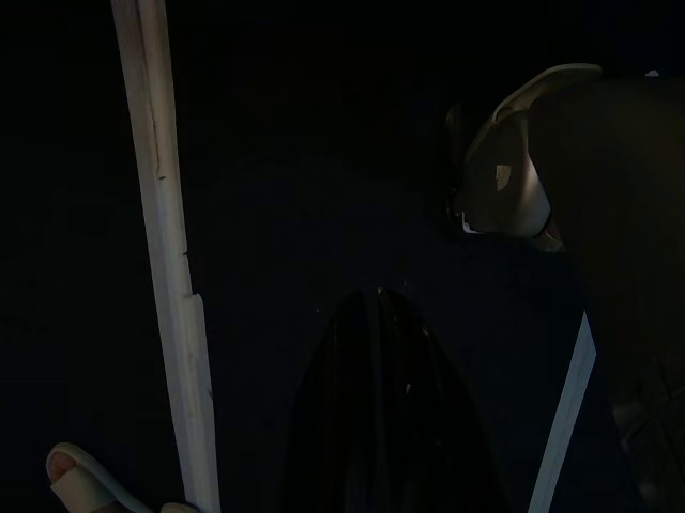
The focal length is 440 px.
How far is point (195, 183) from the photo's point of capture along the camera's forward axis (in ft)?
1.946

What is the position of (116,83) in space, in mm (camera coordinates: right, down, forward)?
(-297, -221, 558)

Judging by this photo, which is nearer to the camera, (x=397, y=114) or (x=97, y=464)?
(x=397, y=114)

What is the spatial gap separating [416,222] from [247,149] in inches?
9.58

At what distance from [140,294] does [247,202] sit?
243 millimetres

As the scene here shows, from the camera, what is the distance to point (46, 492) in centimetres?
88.9

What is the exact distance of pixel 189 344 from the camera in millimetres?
709

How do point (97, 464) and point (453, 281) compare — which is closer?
point (453, 281)

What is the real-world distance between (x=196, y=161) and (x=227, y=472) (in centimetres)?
59.0

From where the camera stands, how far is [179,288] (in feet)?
2.170

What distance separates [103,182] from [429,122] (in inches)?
17.70

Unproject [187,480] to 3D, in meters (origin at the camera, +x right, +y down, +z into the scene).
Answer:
(-0.311, 0.444, 0.848)

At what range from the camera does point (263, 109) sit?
55.2cm

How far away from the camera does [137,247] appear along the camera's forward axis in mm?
642

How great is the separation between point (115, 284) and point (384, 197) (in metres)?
0.437

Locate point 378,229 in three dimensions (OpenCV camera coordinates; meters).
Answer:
(0.043, -0.035, 0.591)

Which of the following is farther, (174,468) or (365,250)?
(174,468)

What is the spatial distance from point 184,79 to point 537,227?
0.480 meters

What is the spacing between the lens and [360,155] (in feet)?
1.836

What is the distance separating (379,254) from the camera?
0.603 metres

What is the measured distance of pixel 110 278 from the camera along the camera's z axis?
664mm
